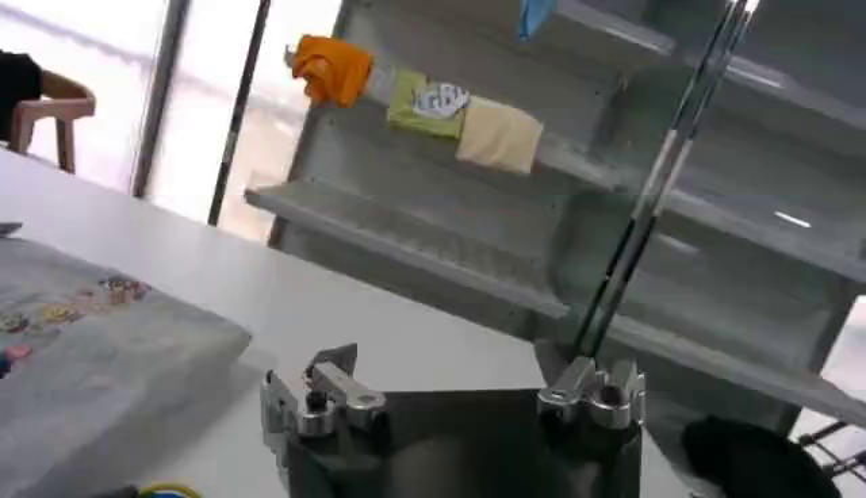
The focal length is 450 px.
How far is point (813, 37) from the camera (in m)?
1.223
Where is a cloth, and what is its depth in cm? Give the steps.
Pixel: (501, 137)
Edges: (464, 127), (536, 145)
Apparent size = √((536 - 464)² + (145 - 127)²) = 74 px
Actual size ≈ 18.4 cm
Depth = focal length × actual size / apparent size = 450 × 18.4 / 74 = 111.9 cm
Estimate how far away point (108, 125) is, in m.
1.826
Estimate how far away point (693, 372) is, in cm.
156.0
